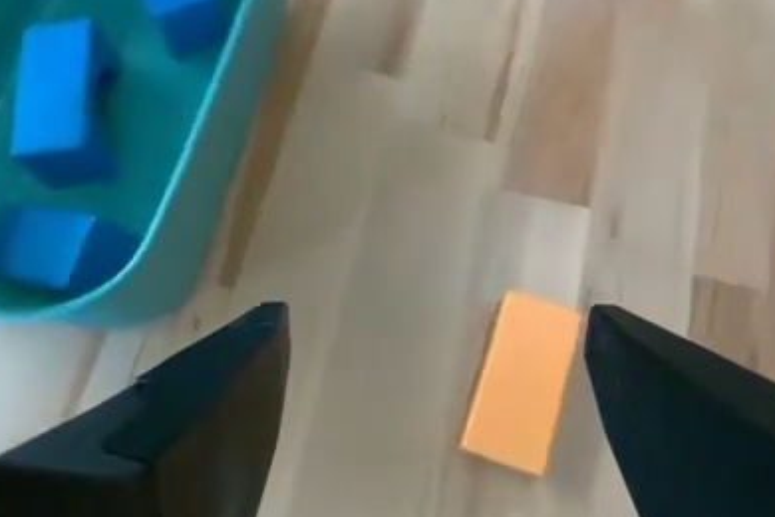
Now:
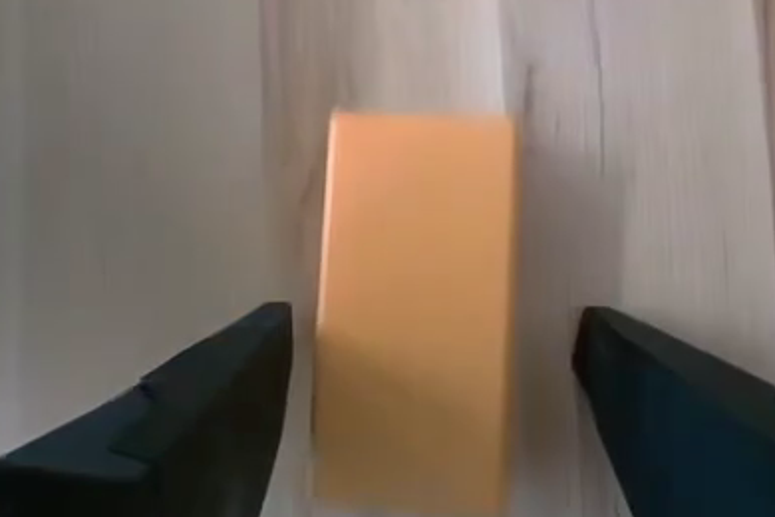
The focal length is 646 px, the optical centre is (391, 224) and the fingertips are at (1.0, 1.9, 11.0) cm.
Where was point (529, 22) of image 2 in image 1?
[592, 276]
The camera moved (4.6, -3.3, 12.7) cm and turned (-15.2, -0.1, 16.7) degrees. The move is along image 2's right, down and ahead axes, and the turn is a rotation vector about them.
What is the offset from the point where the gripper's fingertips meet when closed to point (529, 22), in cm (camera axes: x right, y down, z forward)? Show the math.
In image 1: (592, 276)
Lens distortion: small
Without the rotation = (592, 276) rotated by (15.2, 0.1, -16.7) degrees = (580, 43)
Shift in x = 580 - 529 = 51 px
Pixels from centre = 580 - 391 = 189 px
Depth = (focal length * move right - pixels from centre * move ahead) / shift = (646 * 4.6 - 189 * 12.7) / 51 = (2971.6 - 2400.3) / 51 = 571.3 / 51 = 11.2 cm
Right of the camera = (x - centre x) * depth / focal length = (529 - 391) * 11.2 / 646 = 2.4 cm
Down from the camera = (y - centre y) * depth / focal length = (22 - 224) * 11.2 / 646 = -3.5 cm
From the fingertips = (right, down, depth) - fingertips = (2.4, -3.5, 11.2) - (1.0, 1.9, 11.0) = (1.4, -5.4, 0.2) cm
Between the fingers? no
